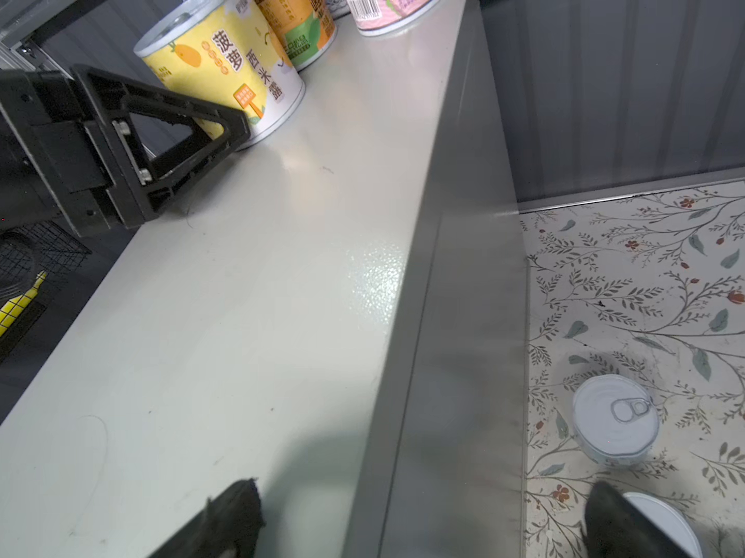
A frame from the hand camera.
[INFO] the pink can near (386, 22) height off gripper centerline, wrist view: 0.140 m up
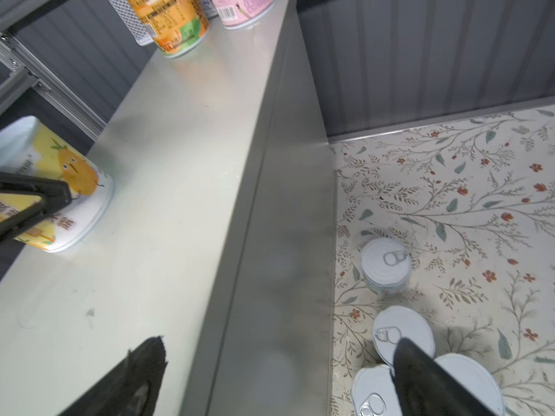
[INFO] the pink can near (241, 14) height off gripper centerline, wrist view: 0.150 m up
